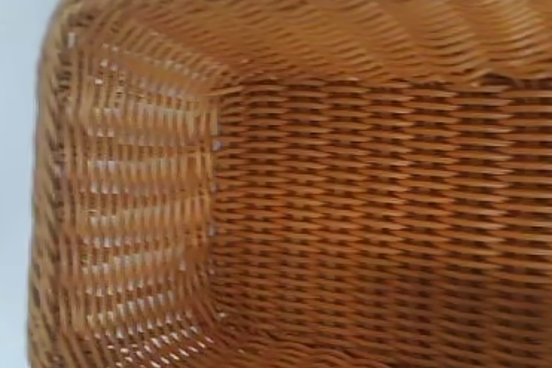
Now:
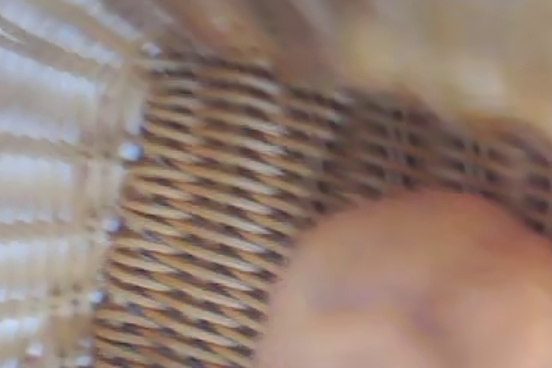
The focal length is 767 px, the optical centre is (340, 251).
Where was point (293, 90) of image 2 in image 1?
[286, 90]
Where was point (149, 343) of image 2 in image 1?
[240, 249]
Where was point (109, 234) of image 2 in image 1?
[211, 194]
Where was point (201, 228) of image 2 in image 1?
[255, 176]
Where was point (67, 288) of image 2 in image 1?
[193, 229]
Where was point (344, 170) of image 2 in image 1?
[318, 128]
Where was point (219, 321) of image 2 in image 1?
[272, 229]
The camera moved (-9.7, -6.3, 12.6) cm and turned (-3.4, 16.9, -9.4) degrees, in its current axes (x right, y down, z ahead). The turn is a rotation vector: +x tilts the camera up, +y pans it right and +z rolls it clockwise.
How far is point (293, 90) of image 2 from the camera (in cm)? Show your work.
In image 1: (286, 90)
Lens distortion: small
Without the rotation = (286, 90) rotated by (3.4, -16.9, 9.4) degrees = (79, 3)
Parallax in x = 79 − 293 = -214 px
Pixels from centre = 79 − 340 = -261 px
Depth = (focal length × move right − pixels from centre × move ahead) ÷ parallax = (767 × (-9.7) − (-261) × 12.6) ÷ (-214) = (-7439.9 − (-3288.6)) ÷ (-214) = -4151.3 ÷ (-214) = 19.4 cm
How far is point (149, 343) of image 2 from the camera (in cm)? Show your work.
In image 1: (240, 249)
Lens distortion: small
Without the rotation = (240, 249) rotated by (3.4, -16.9, 9.4) degrees = (-1, 164)
Parallax in y = 164 − 343 = -179 px
Pixels from centre = 164 − 251 = -87 px
Depth = (focal length × move down − pixels from centre × move ahead) ÷ parallax = (767 × (-6.3) − (-87) × 12.6) ÷ (-179) = (-4832.1 − (-1096.2)) ÷ (-179) = -3735.9 ÷ (-179) = 20.9 cm
